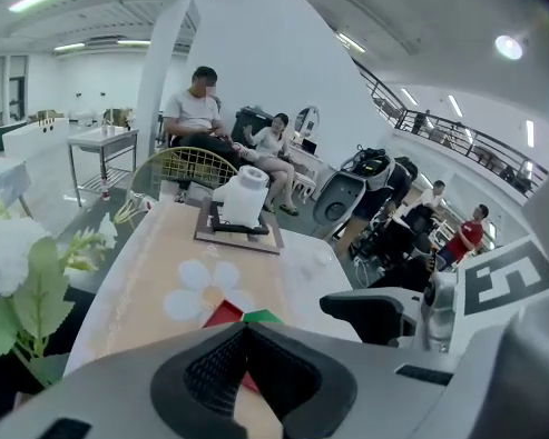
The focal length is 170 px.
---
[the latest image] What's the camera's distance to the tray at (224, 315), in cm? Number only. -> 25.3
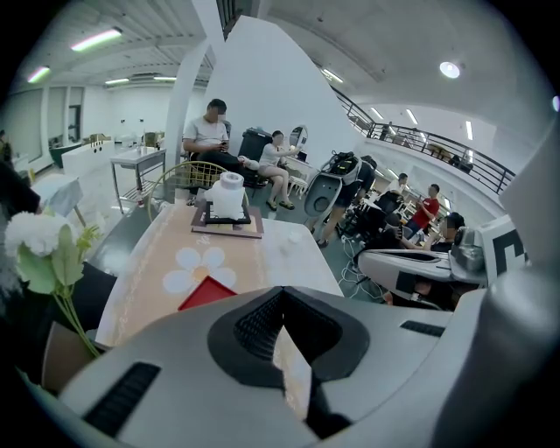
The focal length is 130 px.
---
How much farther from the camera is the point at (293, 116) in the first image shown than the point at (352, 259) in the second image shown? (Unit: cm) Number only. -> 111.4
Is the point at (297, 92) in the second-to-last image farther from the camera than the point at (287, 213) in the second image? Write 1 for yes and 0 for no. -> 1
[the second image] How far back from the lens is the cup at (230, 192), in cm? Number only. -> 36.6
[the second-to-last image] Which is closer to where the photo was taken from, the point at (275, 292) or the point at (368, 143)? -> point at (275, 292)
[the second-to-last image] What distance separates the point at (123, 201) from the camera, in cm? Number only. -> 118.5
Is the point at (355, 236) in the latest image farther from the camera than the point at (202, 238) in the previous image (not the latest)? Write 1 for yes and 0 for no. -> 1
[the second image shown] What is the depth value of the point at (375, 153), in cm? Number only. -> 390.8
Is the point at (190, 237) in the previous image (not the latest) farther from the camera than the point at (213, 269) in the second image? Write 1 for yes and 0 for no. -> 1
